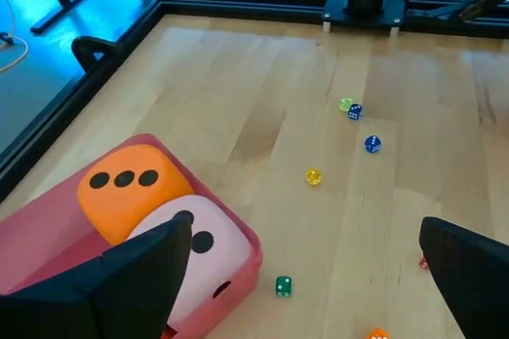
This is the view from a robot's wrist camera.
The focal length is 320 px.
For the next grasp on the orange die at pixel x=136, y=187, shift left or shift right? left
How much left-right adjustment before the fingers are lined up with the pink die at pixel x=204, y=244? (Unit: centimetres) left: 6.3
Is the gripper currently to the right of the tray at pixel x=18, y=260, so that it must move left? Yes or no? Yes
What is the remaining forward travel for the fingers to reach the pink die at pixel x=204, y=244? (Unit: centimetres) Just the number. 10.9
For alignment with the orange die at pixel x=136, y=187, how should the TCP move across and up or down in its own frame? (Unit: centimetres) left: 13.0, then down: 4.8
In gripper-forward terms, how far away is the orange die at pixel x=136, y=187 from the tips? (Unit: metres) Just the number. 0.155
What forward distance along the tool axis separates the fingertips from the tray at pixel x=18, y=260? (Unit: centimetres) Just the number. 15.7
